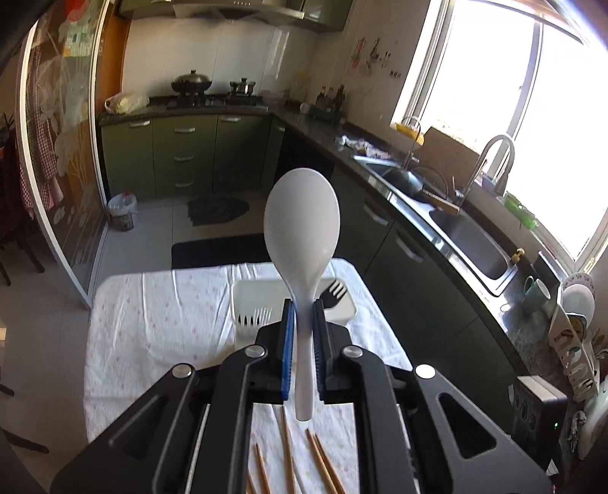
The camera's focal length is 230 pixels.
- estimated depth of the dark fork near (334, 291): 11.8 inches
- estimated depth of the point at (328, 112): 61.0 inches
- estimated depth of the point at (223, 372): 2.5 inches
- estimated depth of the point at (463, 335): 20.2 inches
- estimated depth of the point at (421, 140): 43.9 inches
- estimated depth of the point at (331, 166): 39.4 inches
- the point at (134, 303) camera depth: 13.8 inches
